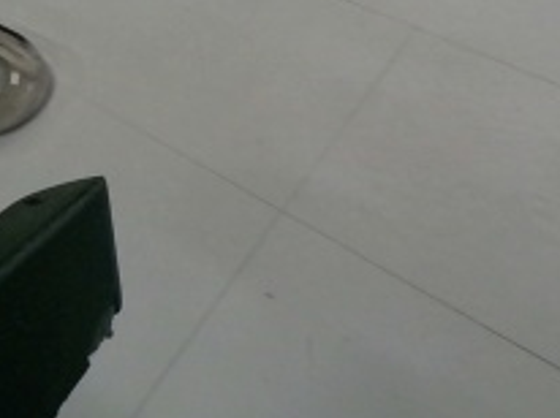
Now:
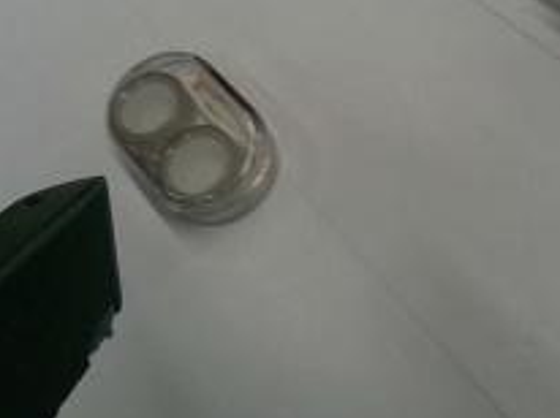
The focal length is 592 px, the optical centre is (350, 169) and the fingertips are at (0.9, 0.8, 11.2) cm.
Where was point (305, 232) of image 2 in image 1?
[82, 119]
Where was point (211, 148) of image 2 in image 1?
out of view
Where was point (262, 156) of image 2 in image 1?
[35, 71]
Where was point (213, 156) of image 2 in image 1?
out of view
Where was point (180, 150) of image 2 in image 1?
out of view
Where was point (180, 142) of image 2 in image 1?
out of view
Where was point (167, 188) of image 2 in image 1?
out of view
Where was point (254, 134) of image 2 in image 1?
[26, 56]
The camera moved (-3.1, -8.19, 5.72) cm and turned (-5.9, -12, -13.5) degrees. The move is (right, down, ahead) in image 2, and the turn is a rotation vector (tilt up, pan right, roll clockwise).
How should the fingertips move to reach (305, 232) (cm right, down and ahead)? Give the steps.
Same point in image 1: (82, 119)
Lens distortion: small
Without the rotation = (82, 119) rotated by (5.9, 12, 13.5) degrees = (241, 18)
Disparity in y = 18 - 232 = -214 px
Pixels from centre = 18 - 169 = -151 px
Depth = (focal length × move down - pixels from centre × move ahead) / disparity = (592 × (-8.19) - (-151) × 5.72) / (-214) = (-4848.48 - (-863.72)) / (-214) = -3984.76 / (-214) = 18.6 cm
Right of the camera = (x - centre x) × depth / focal length = (305 - 350) × 18.6 / 592 = -1.4 cm
Down from the camera = (y - centre y) × depth / focal length = (232 - 169) × 18.6 / 592 = 2.0 cm
Offset = (right, down, depth) - fingertips = (-1.4, 2.0, 18.6) - (0.9, 0.8, 11.2) = (-2.3, 1.2, 7.4) cm
Is that point where the fingertips would close? no
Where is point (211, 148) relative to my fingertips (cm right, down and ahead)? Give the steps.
Same point in image 1: out of view, so can't triangulate
Estimated depth ≈ 18.4 cm
Right of the camera = (x - centre x) × depth / focal length = (211 - 350) × 18.4 / 592 = -4.3 cm
Down from the camera = (y - centre y) × depth / focal length = (148 - 169) × 18.4 / 592 = -0.7 cm
Offset = (right, down, depth) - fingertips = (-4.3, -0.7, 18.4) - (0.9, 0.8, 11.2) = (-5.2, -1.5, 7.2) cm
Is that point where the fingertips would close? no
